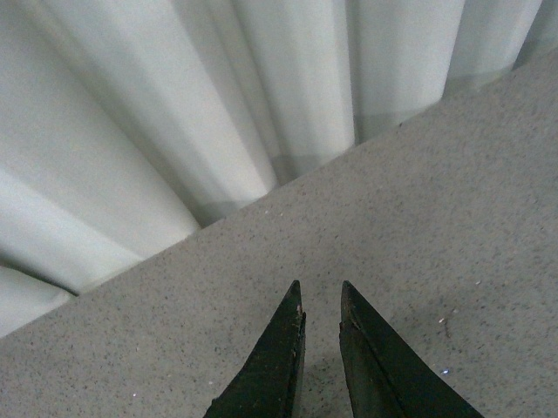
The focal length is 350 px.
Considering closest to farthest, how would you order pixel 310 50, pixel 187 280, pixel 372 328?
1. pixel 372 328
2. pixel 310 50
3. pixel 187 280

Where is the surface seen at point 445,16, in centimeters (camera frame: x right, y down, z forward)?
(16.5, -19.6, 34.1)

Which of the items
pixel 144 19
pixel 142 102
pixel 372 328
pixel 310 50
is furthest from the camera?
pixel 310 50

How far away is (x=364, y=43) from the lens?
0.39 m

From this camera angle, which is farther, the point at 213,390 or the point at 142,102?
the point at 213,390

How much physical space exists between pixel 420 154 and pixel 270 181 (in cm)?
17.7

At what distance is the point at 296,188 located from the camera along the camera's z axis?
1.355 ft

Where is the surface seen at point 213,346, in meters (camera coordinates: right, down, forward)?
(-0.066, 0.133, 0.344)

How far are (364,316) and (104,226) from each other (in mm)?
315

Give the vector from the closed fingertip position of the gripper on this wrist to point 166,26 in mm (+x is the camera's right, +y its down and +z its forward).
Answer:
(-82, -146, 127)

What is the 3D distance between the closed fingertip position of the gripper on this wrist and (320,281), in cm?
25.9

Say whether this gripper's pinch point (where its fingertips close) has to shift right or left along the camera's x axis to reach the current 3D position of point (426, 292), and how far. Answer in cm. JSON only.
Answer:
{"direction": "right", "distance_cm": 13.1}

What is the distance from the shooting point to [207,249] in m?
0.40

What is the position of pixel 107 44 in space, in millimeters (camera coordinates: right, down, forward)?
(-121, -119, 242)

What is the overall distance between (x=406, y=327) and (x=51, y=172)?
1.064 feet

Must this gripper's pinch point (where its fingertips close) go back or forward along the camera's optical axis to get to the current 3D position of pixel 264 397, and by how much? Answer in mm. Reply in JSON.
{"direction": "back", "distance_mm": 41}

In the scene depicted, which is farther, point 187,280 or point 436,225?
point 187,280

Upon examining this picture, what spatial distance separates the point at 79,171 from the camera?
0.28 metres

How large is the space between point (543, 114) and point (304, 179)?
280 mm

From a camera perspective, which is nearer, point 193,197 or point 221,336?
point 221,336

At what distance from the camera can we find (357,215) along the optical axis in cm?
37.9

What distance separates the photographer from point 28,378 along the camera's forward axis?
14.57 inches

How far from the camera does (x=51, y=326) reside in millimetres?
395

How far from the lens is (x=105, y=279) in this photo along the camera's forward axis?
0.41 metres

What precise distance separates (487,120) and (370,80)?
0.472 ft

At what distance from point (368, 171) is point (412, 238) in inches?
3.72

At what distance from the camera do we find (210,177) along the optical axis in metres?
0.40
